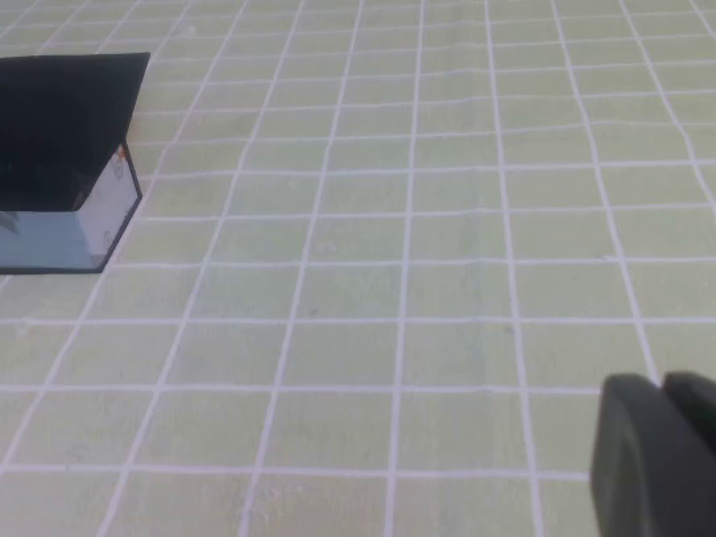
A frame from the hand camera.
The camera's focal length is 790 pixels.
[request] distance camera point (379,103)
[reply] 19.7 inches
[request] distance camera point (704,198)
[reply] 15.8 inches
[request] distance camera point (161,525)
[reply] 10.6 inches
